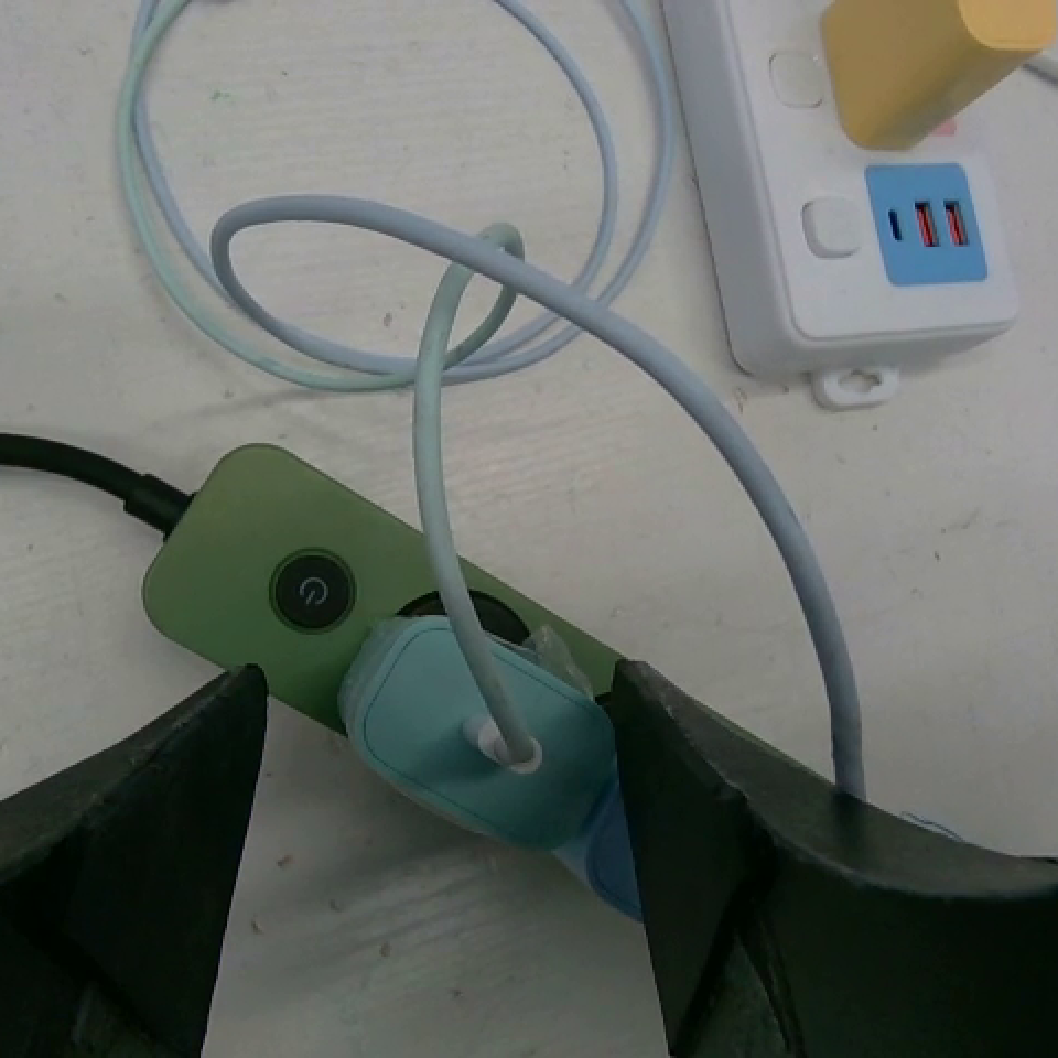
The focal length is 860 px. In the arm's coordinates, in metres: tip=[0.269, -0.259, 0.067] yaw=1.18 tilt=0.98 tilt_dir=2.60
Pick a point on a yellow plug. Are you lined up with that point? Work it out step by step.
Yellow plug: at (907, 60)
Where the gripper would land if it went straight down: (440, 678)
Offset right in the picture ≈ 0.113 m
Offset up in the picture ≈ 0.144 m
Picture right, in the arm's axes = (cos(yaw), sin(yaw)) = (cos(1.18), sin(1.18)) = (0.381, 0.925)
Picture up, in the arm's axes = (-sin(yaw), cos(yaw)) = (-0.925, 0.381)
Move = offset right × picture right + offset up × picture up = 0.113 × (0.381, 0.925) + 0.144 × (-0.925, 0.381) = (-0.090, 0.159) m
Target = tip + move = (0.269, -0.259) + (-0.090, 0.159) = (0.179, -0.100) m
Length of the move = √((-0.090)² + 0.159²) = 0.183 m
Lined up (within 0.02 m)? 0.183 ≥ 0.02, so no
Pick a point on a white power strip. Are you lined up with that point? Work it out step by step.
White power strip: at (858, 258)
Where the gripper would land if it went straight down: (440, 678)
Offset right in the picture ≈ 0.115 m
Offset up in the picture ≈ 0.105 m
Picture right, in the arm's axes = (cos(yaw), sin(yaw)) = (cos(1.18), sin(1.18)) = (0.381, 0.925)
Picture up, in the arm's axes = (-sin(yaw), cos(yaw)) = (-0.925, 0.381)
Move = offset right × picture right + offset up × picture up = 0.115 × (0.381, 0.925) + 0.105 × (-0.925, 0.381) = (-0.053, 0.146) m
Target = tip + move = (0.269, -0.259) + (-0.053, 0.146) = (0.216, -0.113) m
Length of the move = √((-0.053)² + 0.146²) = 0.155 m
Lined up (within 0.02 m)? 0.155 ≥ 0.02, so no
